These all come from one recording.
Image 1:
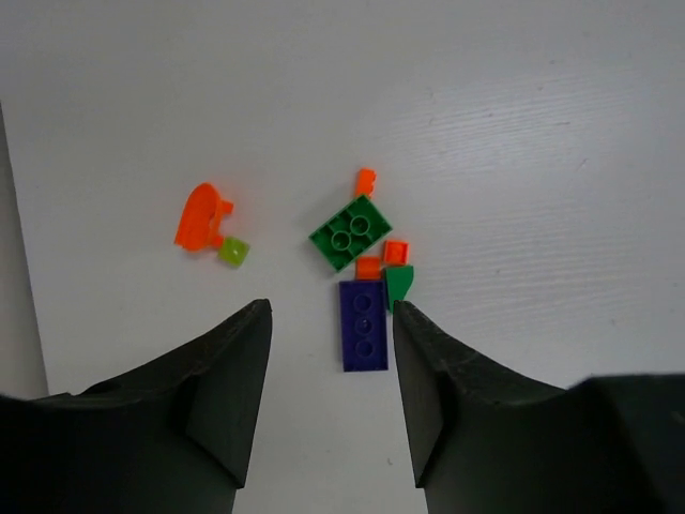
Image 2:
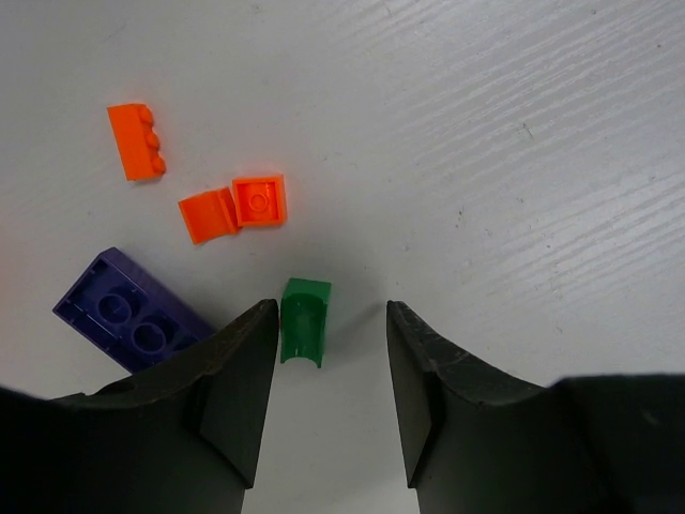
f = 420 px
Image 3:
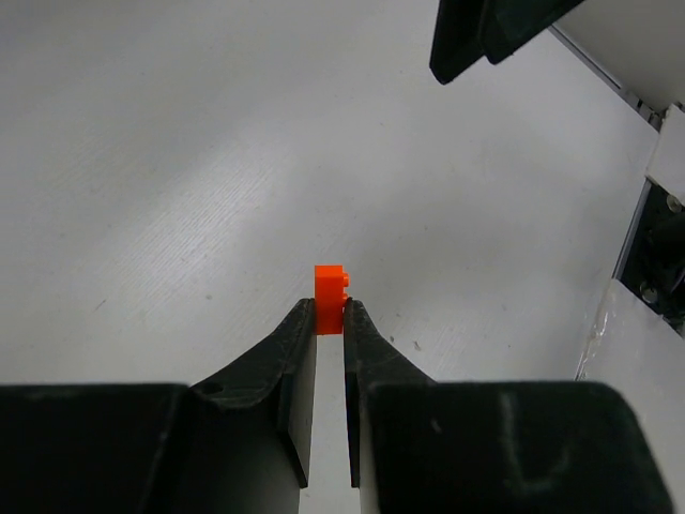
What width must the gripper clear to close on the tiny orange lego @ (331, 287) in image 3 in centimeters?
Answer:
approximately 1.1 cm
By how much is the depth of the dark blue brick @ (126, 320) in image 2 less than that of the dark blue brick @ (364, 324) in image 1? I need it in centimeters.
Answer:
14.5 cm
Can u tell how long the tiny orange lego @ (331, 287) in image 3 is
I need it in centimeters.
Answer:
approximately 2.4 cm
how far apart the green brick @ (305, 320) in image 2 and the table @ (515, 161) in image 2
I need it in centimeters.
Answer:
approximately 9.1 cm
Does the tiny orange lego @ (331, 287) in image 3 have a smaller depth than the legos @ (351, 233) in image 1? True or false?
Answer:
true
